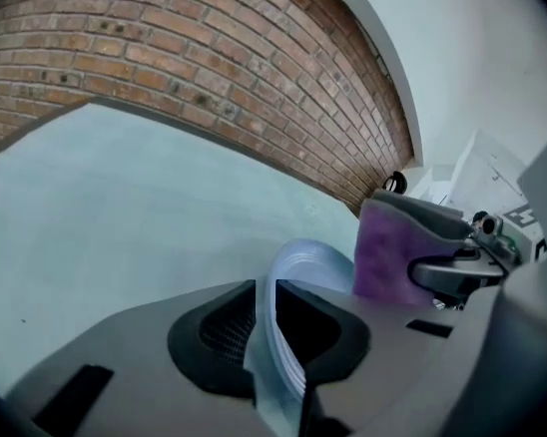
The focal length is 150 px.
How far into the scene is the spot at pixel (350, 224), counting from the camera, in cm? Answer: Approximately 61.0 centimeters.
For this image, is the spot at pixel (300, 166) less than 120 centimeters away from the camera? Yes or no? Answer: Yes.
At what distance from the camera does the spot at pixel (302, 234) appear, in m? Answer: The camera is 0.317 meters from the spot at pixel (302, 234).
